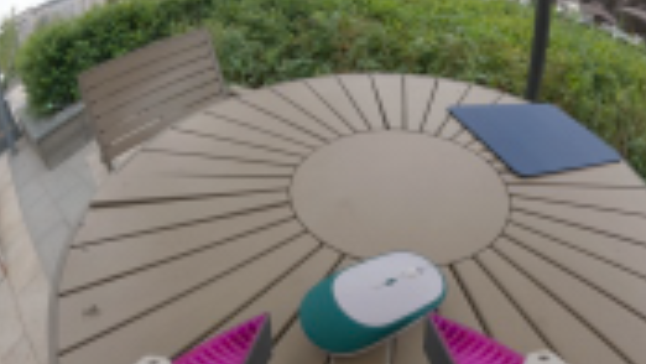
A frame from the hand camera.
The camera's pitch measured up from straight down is 55°.
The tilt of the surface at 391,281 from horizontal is 8°.
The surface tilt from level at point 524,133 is 0°.
